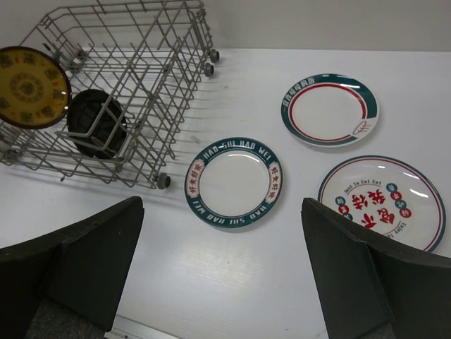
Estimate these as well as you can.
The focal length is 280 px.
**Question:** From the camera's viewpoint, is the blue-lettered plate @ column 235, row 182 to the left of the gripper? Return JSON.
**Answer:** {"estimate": false}

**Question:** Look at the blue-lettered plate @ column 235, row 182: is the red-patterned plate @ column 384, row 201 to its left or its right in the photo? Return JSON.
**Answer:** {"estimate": "right"}

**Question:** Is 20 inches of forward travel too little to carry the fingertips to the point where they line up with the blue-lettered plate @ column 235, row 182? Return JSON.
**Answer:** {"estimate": false}

